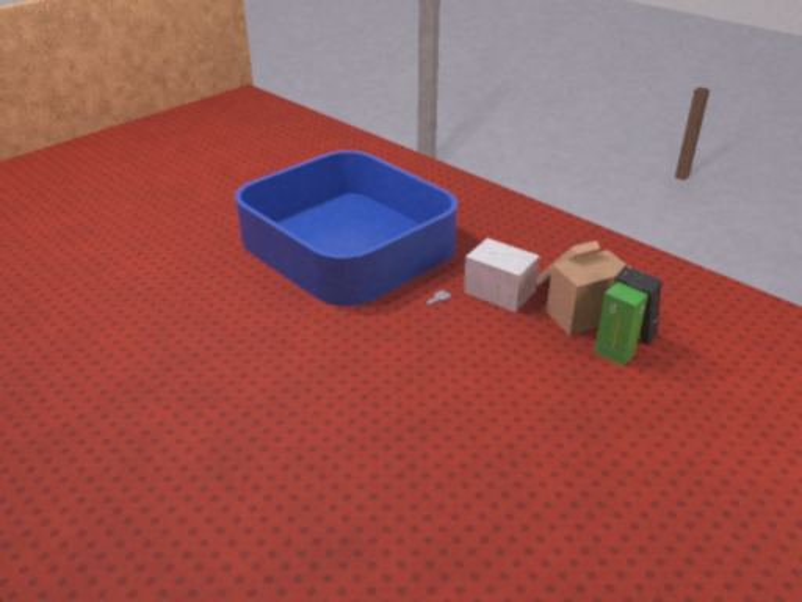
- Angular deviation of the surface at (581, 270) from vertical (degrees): 90°
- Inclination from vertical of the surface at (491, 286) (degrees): 0°
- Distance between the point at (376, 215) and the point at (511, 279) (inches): 13.4 inches
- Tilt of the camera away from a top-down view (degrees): 54°
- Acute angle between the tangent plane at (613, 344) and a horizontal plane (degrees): 90°
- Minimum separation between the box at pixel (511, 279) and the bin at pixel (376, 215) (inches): 2.7 inches
